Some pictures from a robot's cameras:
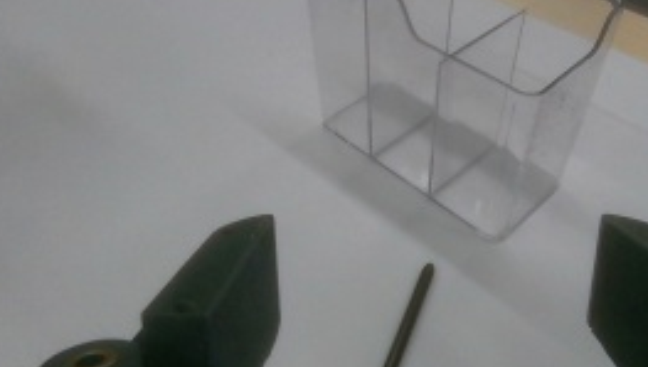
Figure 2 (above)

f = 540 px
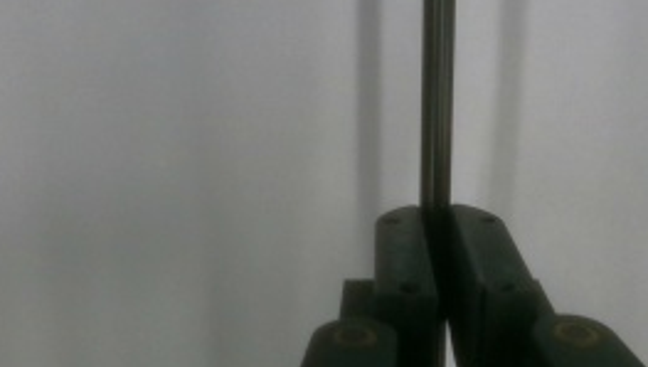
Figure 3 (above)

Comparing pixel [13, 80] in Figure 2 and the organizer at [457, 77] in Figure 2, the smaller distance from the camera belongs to the organizer at [457, 77] in Figure 2.
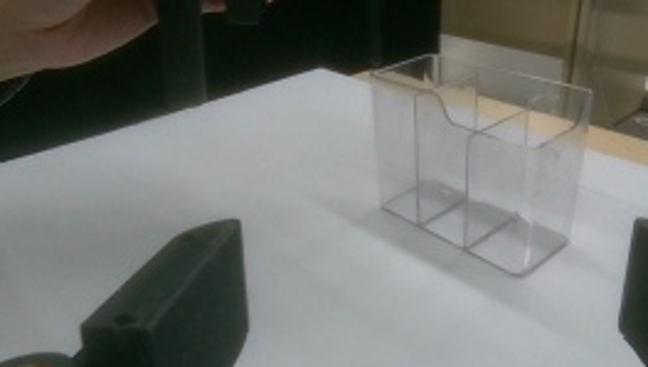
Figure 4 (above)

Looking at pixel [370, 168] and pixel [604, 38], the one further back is pixel [604, 38].
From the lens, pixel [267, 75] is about 1047 mm away.
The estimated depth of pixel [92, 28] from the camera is 306 mm.
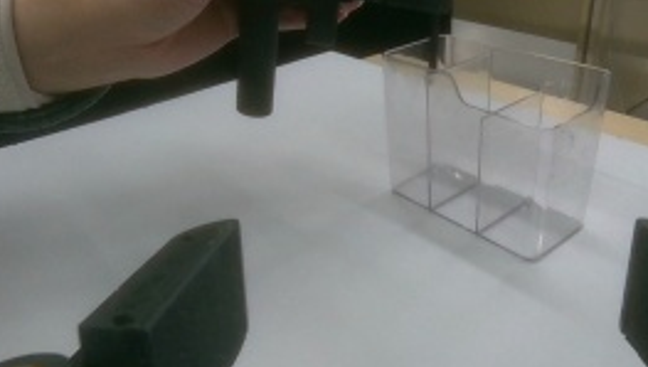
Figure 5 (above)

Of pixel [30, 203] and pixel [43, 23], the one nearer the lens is pixel [43, 23].
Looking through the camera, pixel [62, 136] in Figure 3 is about 150 mm away.
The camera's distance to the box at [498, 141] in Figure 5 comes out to 286 mm.
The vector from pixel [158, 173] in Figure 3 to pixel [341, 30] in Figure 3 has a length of 61 mm.
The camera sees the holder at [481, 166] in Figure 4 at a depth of 295 mm.
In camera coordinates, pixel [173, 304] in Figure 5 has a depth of 69 mm.
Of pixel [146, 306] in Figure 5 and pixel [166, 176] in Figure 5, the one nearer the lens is pixel [146, 306] in Figure 5.
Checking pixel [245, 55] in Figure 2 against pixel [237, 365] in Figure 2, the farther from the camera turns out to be pixel [245, 55] in Figure 2.
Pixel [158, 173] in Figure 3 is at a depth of 149 mm.
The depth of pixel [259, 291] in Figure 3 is 152 mm.
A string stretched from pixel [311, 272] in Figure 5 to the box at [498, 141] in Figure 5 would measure 132 mm.
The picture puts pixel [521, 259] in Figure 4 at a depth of 301 mm.
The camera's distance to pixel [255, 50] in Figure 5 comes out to 337 mm.
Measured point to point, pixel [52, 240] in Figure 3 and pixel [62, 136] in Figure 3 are 29 mm apart.
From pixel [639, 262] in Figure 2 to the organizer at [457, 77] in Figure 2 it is 137 mm.
